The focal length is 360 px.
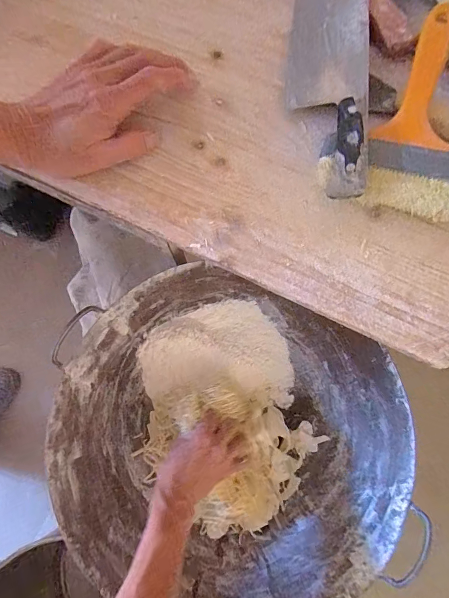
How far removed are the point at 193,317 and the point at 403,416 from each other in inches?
14.29

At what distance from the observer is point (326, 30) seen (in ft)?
1.22

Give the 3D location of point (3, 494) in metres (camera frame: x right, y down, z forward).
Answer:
(-0.617, 0.549, 0.986)

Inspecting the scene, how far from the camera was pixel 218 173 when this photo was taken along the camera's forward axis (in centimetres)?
34.5

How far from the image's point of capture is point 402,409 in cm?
52.7

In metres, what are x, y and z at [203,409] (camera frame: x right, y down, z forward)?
(-0.033, 0.173, 0.556)

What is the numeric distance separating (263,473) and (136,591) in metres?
0.27

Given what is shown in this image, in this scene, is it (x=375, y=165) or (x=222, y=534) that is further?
(x=222, y=534)

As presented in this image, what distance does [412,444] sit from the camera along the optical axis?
506 mm

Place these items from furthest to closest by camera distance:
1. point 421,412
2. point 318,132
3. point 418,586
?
point 421,412
point 418,586
point 318,132

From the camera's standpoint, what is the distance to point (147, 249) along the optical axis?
2.291ft

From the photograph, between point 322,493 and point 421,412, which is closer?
point 322,493

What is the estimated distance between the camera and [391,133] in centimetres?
32.6

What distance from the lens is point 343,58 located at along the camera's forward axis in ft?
1.15

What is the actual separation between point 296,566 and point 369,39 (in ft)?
2.17

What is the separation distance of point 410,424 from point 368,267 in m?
0.32

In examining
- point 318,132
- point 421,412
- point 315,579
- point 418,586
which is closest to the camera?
point 318,132

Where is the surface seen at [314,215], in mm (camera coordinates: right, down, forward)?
(82, -75, 332)

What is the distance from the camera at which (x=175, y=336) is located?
611 mm

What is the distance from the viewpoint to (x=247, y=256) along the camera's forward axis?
325mm

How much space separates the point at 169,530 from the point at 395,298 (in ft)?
1.22

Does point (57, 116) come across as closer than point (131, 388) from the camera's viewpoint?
Yes

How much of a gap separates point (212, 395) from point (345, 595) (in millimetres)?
319
